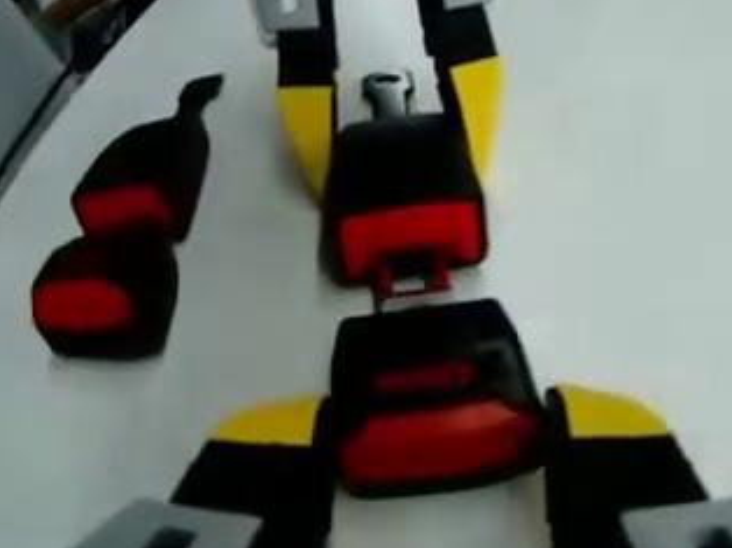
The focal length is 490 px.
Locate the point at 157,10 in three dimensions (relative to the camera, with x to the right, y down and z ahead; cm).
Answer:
(-24.6, -28.2, 46.4)

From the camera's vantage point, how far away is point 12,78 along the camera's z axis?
0.939ft

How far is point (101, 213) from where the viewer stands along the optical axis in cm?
17.7

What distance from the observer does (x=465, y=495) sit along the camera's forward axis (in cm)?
11.7

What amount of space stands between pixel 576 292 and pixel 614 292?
0.013 m

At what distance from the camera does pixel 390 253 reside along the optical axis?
151 mm

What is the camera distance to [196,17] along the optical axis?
0.409 m

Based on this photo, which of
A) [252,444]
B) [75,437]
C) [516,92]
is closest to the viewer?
[252,444]

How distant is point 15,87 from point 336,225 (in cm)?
31.8

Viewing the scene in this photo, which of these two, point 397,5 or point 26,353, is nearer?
point 26,353

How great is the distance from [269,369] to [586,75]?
229mm

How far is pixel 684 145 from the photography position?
0.625 feet

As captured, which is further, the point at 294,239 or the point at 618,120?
the point at 618,120

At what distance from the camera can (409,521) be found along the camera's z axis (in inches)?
4.54

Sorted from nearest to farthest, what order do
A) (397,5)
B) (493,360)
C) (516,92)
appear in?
(493,360), (516,92), (397,5)

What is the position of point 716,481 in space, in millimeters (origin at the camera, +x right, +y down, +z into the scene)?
(91, 62, 101)

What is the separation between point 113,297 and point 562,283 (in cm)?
14.6

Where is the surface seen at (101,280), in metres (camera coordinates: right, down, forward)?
(-0.085, 0.006, 0.144)

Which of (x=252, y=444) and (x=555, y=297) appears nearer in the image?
(x=252, y=444)

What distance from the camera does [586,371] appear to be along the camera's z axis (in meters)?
0.133

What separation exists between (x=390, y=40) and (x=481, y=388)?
26.5 centimetres

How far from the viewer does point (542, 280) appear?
15.8cm

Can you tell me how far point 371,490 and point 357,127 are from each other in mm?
132
